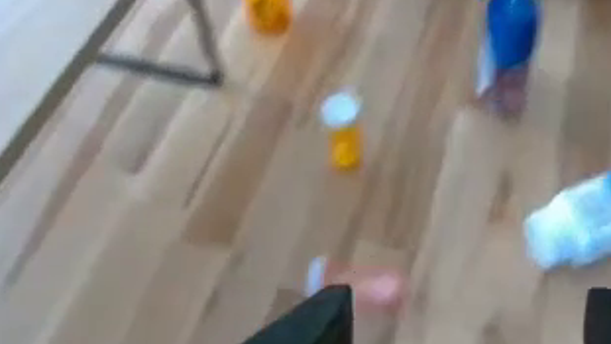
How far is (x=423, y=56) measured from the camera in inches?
22.37

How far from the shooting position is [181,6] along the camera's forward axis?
25.11 inches

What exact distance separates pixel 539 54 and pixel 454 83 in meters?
0.087

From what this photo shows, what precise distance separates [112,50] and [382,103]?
0.248m

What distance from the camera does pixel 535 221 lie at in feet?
1.405

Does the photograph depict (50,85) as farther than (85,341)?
No

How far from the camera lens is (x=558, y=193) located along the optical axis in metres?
0.469

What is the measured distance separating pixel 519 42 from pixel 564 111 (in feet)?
0.312

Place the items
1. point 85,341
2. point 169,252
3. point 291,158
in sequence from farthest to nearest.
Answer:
point 291,158 → point 169,252 → point 85,341

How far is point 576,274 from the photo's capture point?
42.8 centimetres

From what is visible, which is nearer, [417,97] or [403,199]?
[403,199]

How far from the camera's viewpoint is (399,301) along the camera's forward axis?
436 mm

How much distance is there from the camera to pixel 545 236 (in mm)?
422

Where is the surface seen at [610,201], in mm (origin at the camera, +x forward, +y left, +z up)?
(415, -212, -20)

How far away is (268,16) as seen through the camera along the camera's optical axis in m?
0.593

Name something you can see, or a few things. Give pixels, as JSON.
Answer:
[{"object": "pink bottles", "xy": [362, 291]}]

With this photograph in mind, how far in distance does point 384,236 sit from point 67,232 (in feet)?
0.761

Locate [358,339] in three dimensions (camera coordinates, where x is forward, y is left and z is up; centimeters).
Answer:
(42.4, -3.6, -11.2)
